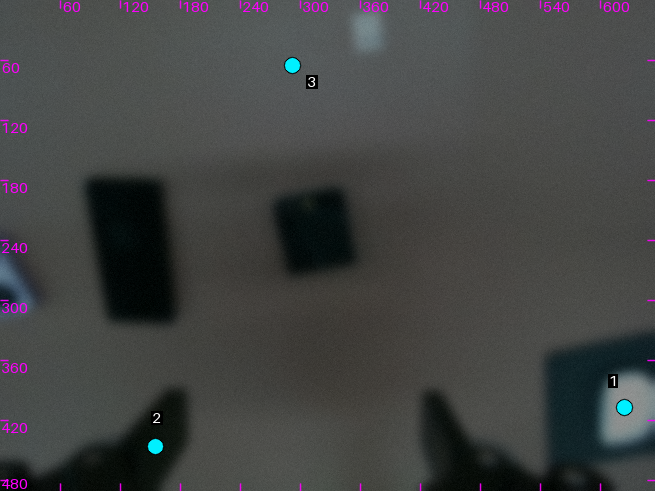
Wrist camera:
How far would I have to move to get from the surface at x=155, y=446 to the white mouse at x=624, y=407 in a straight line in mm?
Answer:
The distance from the surface at x=155, y=446 to the white mouse at x=624, y=407 is 577 mm.
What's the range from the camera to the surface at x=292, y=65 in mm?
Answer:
From the viewpoint of this photo, the surface at x=292, y=65 is 353 mm away.
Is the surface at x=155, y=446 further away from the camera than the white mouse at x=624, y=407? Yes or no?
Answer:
No
